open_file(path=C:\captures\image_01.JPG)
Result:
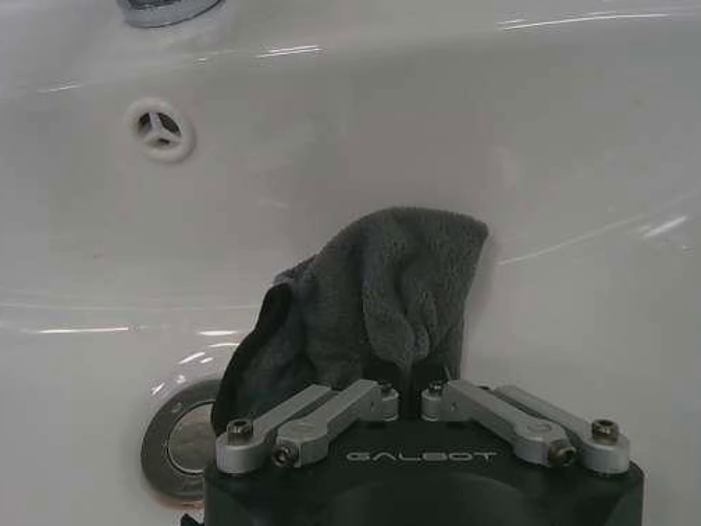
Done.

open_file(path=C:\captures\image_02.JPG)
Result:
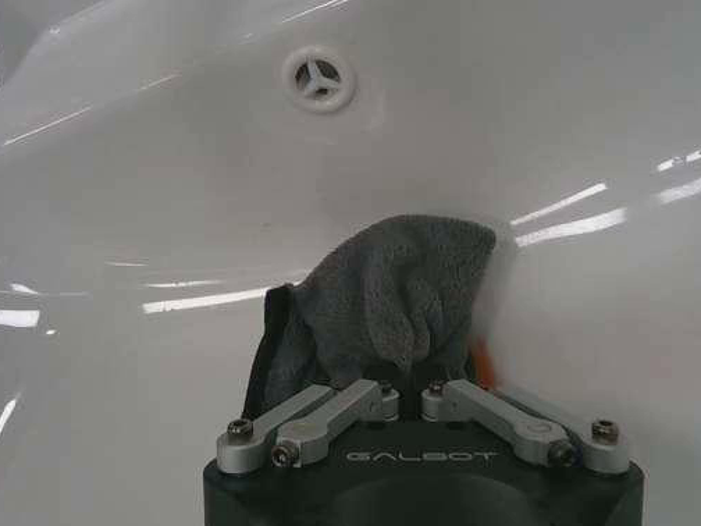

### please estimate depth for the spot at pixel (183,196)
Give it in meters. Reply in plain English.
Roughly 0.254 m.

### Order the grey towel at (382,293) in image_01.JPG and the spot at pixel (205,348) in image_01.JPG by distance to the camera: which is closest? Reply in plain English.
The grey towel at (382,293) in image_01.JPG, by the look of it.

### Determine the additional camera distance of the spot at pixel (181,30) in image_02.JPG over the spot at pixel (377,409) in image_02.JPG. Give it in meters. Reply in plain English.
Roughly 0.075 m.

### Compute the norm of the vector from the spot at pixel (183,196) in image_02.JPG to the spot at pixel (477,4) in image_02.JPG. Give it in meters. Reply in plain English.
About 0.153 m apart.

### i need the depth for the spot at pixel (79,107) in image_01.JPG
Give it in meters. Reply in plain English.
Roughly 0.219 m from the viewpoint.

